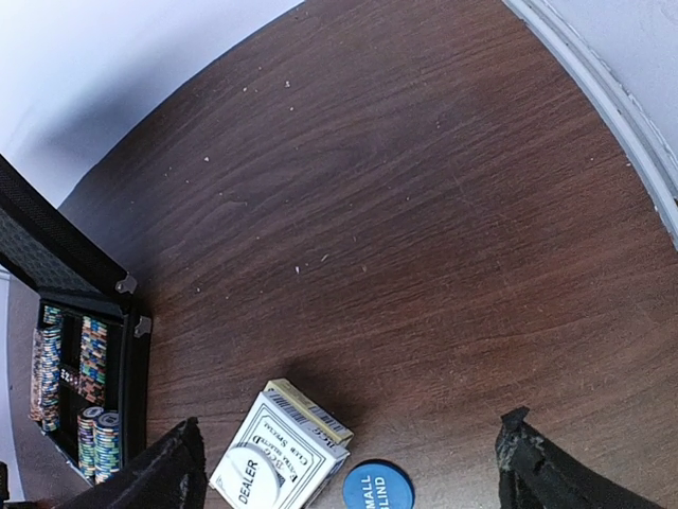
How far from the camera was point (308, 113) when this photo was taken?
11.77 inches

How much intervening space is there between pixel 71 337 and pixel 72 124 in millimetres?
310

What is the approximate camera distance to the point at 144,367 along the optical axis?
1.008 feet

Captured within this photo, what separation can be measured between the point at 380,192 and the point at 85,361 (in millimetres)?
346

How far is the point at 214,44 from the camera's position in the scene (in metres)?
0.379

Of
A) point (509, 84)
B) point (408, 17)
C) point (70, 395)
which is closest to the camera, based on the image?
point (509, 84)

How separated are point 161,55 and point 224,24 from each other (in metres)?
0.091

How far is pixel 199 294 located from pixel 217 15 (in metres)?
0.323

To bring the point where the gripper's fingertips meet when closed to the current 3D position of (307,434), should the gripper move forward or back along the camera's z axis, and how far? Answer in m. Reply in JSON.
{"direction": "forward", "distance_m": 0.099}

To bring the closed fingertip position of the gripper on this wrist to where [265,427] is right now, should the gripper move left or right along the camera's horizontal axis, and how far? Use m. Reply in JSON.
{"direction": "left", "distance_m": 0.051}

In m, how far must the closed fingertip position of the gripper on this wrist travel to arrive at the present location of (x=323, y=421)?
0.133

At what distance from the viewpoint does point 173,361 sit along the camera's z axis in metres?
0.300

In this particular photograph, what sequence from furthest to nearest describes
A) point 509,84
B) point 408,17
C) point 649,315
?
point 408,17 → point 509,84 → point 649,315

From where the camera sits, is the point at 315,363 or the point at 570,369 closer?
the point at 570,369

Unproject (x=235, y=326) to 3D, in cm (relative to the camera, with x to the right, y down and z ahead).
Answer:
(-8.8, 5.9, 27.7)

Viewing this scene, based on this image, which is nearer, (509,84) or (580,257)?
(580,257)

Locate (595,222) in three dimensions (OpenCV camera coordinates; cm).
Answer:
(15.5, -1.9, 18.4)

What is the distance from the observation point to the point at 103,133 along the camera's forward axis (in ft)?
1.444

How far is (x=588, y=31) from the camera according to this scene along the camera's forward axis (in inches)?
9.41

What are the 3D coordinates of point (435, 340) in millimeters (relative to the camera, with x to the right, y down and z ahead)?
(56, 54, 211)

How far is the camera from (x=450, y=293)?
0.215m

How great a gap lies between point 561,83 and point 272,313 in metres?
0.278

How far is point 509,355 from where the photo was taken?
0.190 m

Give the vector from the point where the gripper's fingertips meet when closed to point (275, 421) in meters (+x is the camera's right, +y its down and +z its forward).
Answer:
(-0.044, 0.048, 0.108)

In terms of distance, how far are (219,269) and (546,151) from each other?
10.69 inches

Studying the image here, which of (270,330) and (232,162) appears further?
(232,162)

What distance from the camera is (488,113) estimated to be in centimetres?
23.0
